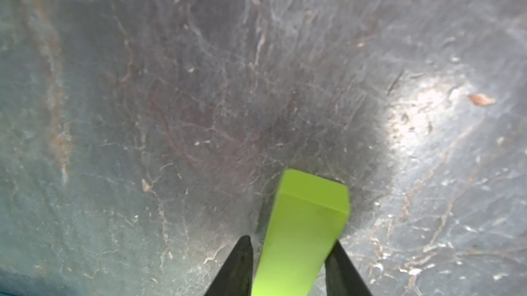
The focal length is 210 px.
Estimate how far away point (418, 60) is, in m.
0.06
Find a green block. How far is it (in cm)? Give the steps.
Position in the image: (310, 212)
Edge pixels: (265, 236), (327, 255)
Size in pixels = √((327 - 265)² + (255 - 236)²) = 65 px
Real size ≈ 2.5 cm
Distance = focal length × real size / size in pixels = 210 × 2.5 / 65 = 8.1 cm
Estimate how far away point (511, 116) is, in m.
0.07
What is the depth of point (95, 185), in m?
0.11
